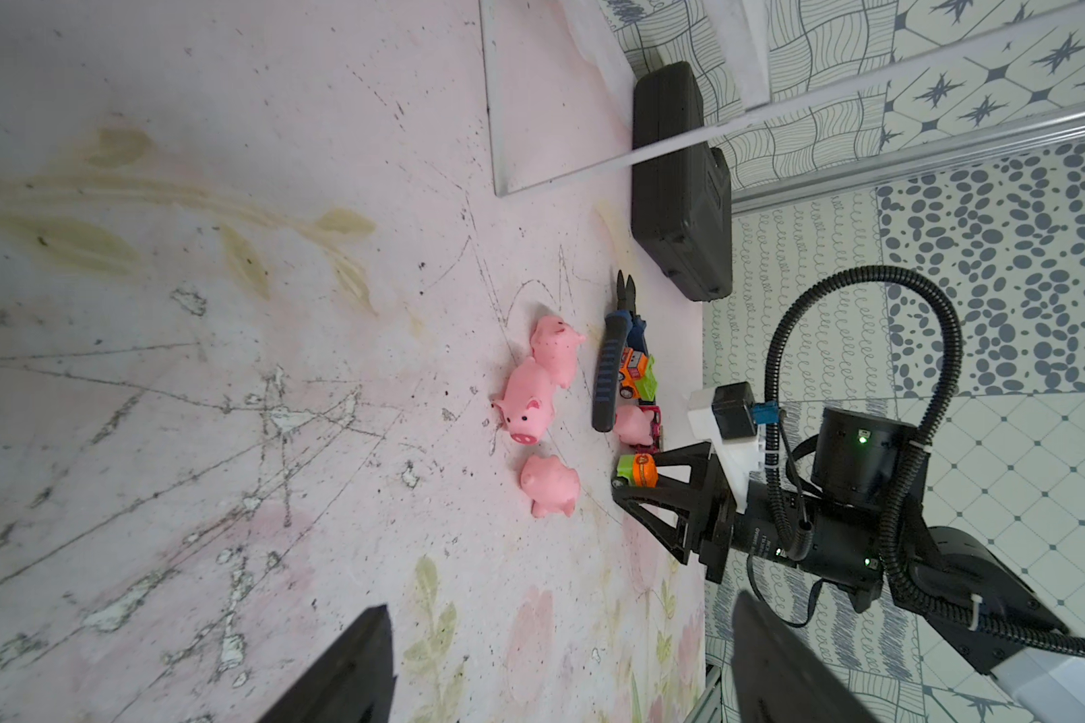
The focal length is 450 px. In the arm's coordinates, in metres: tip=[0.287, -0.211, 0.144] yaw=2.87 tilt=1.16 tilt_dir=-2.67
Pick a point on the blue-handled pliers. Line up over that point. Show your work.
Blue-handled pliers: at (609, 374)
Where the gripper would land: (245, 568)
Gap right in the image: about 0.264 m
Gap up in the image: about 0.109 m
Image right, in the arm's axes = (cos(yaw), sin(yaw)) = (cos(2.87), sin(2.87)) = (-0.963, 0.268)
Image up, in the arm's axes = (-sin(yaw), cos(yaw)) = (-0.268, -0.963)
Move = gap right * image right + gap up * image up = 0.264 * (-0.963, 0.268) + 0.109 * (-0.268, -0.963) = (-0.283, -0.034) m
Target = tip + move = (0.287, -0.211) + (-0.283, -0.034) = (0.004, -0.245) m
Length of the move = sqrt((-0.283)^2 + (-0.034)^2) = 0.285 m
Lined up to begin with (within 0.02 m)? 0.285 >= 0.02, so no
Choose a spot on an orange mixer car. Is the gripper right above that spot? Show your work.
Orange mixer car: at (637, 469)
Where the gripper would land: (245, 568)
Gap right in the image: about 0.303 m
Gap up in the image: about 0.033 m
Image right, in the arm's axes = (cos(yaw), sin(yaw)) = (cos(2.87), sin(2.87)) = (-0.963, 0.268)
Image up, in the arm's axes = (-sin(yaw), cos(yaw)) = (-0.268, -0.963)
Move = gap right * image right + gap up * image up = 0.303 * (-0.963, 0.268) + 0.033 * (-0.268, -0.963) = (-0.301, 0.049) m
Target = tip + move = (0.287, -0.211) + (-0.301, 0.049) = (-0.014, -0.162) m
Length of the move = sqrt((-0.301)^2 + 0.049^2) = 0.305 m
Lined up (within 0.02 m)? 0.305 >= 0.02, so no
